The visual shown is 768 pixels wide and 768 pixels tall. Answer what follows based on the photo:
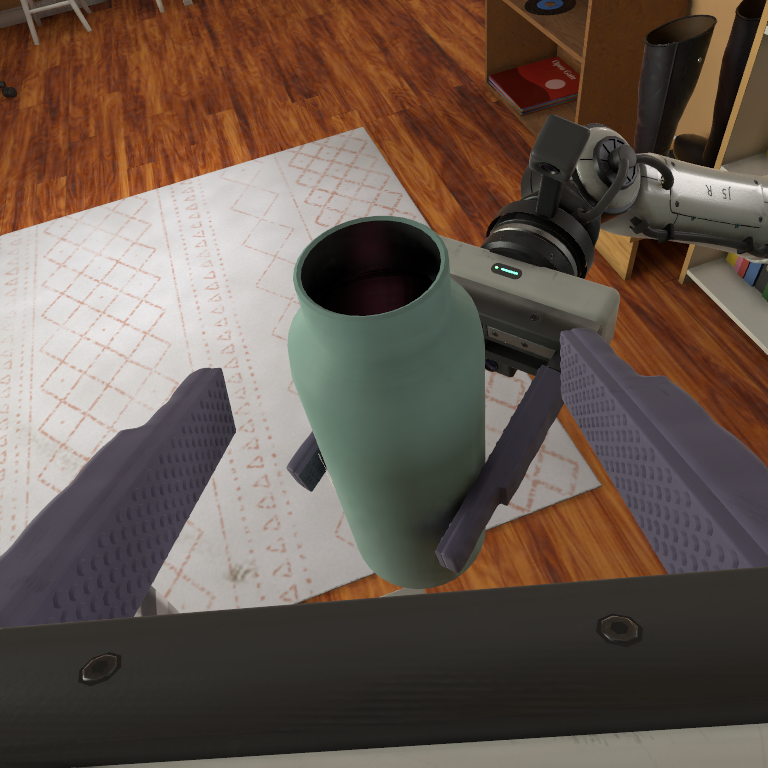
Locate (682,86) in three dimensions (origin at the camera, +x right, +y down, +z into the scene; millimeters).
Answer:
(684, -682, 1442)

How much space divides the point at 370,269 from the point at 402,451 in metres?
0.08

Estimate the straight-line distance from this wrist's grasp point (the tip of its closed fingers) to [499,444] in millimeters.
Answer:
137

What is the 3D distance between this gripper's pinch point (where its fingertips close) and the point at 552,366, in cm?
16.3

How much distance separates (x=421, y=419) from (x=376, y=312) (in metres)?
0.08

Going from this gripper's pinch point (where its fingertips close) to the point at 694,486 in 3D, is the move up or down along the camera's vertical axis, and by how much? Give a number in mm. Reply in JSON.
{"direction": "down", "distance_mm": 19}

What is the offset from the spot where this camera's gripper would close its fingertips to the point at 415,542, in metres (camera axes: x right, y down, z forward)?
(0.014, 0.085, 0.126)

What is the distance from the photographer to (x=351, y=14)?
3358 millimetres

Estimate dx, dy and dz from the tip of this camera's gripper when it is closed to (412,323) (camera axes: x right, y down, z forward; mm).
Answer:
(8, -21, 19)

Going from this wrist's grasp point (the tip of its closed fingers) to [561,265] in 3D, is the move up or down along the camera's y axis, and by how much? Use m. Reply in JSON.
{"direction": "up", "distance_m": 0.070}

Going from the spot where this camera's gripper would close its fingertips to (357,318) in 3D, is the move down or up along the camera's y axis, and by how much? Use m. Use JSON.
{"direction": "up", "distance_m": 0.023}

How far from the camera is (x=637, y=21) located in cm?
188.6

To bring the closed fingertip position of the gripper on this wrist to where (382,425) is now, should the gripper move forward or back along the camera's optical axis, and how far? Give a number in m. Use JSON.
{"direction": "forward", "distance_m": 0.041}

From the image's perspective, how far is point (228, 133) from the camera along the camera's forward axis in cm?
272.5

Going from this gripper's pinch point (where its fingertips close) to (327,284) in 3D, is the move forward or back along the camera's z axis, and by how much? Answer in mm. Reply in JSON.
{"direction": "forward", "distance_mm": 61}

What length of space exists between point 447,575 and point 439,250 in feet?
0.71

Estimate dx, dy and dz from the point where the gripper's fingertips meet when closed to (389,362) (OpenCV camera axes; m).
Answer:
(-0.001, -0.008, 0.031)

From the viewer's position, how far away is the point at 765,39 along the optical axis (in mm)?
1308

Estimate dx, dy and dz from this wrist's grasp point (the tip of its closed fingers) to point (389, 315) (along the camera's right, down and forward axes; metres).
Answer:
(-0.001, -0.024, 0.013)

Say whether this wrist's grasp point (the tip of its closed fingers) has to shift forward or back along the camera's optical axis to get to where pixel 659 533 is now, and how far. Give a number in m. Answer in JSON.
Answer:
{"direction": "back", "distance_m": 0.080}
